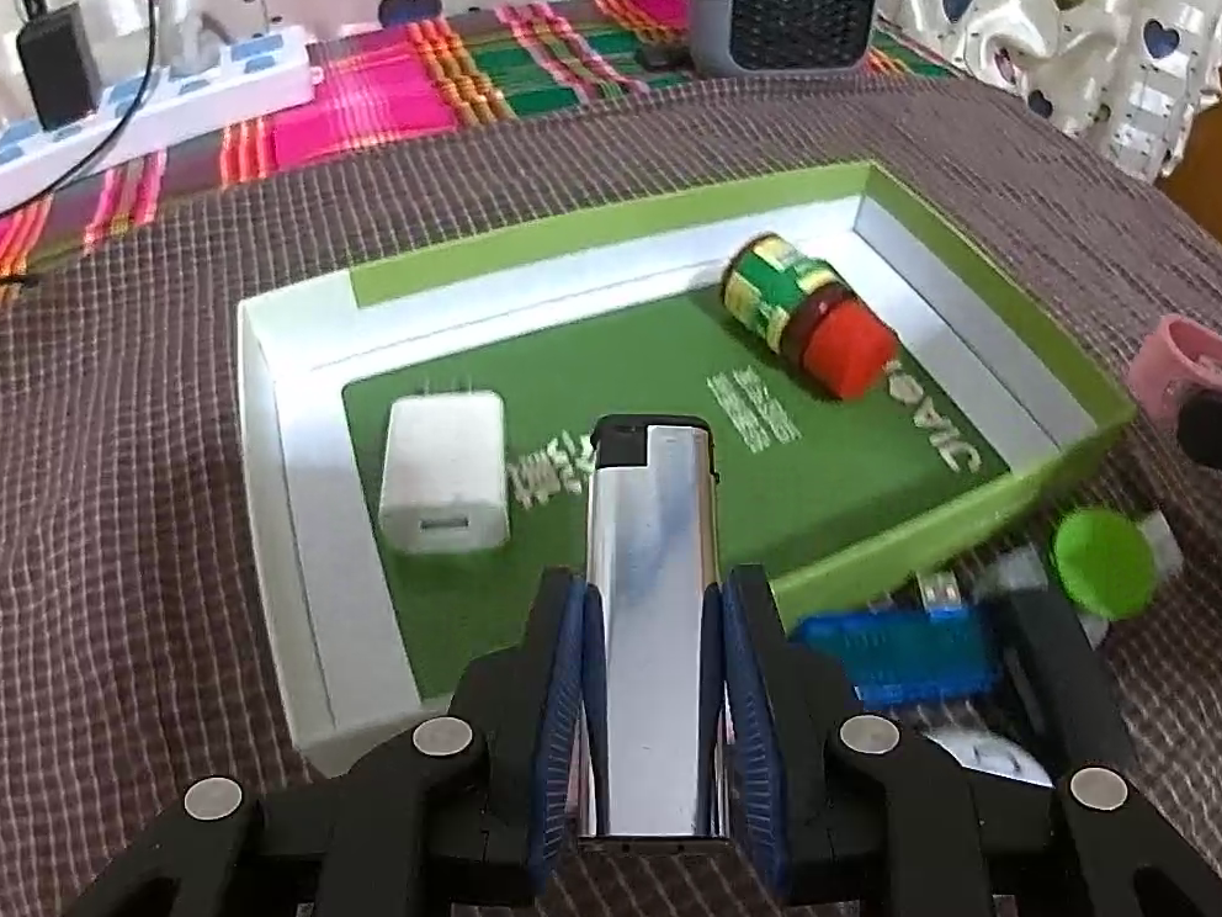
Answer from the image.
If a flashlight at the charger were aimed straight at the silver lighter, which way across the photo would its beam point, left or right? right
Explaining to a person looking back at the camera: is the charger on their left or right relative to the silver lighter? right
Looking at a transparency of this image from its reverse side, is the green box seen at [993, 285] to the right or left? left
If they were matching objects, which would take up fewer pixels in this wrist-camera shot, the charger or the silver lighter? the charger
